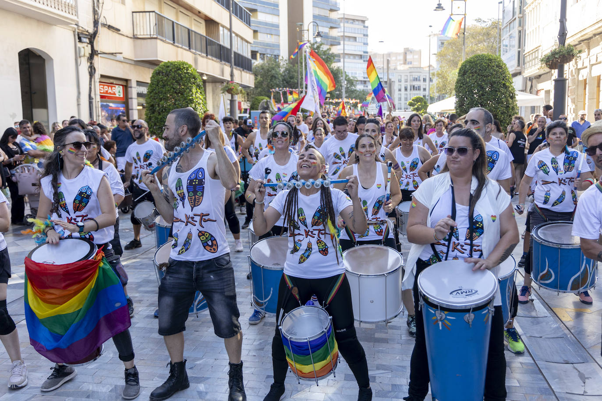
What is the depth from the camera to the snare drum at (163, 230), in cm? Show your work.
Edges: (158, 215), (158, 247)
Actual span across the line of sight ≈ 36.2 cm
Span in pixels = 247 - 215 = 32 px
Focal length ≈ 520 px
Distance from the camera = focal length · actual span / span in pixels = 520 · 36.2 / 32 = 588.2 cm
